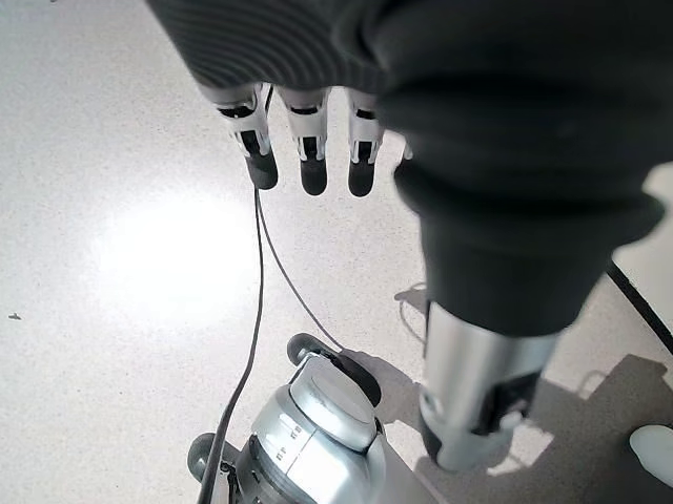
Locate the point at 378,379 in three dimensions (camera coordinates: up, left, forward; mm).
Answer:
(-194, -88, 603)

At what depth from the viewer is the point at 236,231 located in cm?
61.1

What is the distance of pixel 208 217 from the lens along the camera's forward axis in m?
0.610

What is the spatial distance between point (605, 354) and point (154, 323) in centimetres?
87.0

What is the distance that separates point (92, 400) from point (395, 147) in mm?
742

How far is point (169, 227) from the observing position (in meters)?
0.604

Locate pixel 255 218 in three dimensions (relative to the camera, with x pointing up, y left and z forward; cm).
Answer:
(11.0, 14.6, 61.6)

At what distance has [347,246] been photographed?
0.633m

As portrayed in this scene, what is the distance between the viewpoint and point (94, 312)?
0.582 meters

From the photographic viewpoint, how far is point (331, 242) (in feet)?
2.070

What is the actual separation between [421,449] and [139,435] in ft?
1.628

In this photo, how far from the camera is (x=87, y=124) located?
0.622 m

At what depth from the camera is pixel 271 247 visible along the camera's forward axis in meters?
0.613

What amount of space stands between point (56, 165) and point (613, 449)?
1.191 metres

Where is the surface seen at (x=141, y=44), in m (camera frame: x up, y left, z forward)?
(0.457, 0.375, 0.644)

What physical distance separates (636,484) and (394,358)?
524mm

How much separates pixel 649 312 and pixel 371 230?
23.92 inches

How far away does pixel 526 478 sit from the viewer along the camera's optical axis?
59.6 centimetres
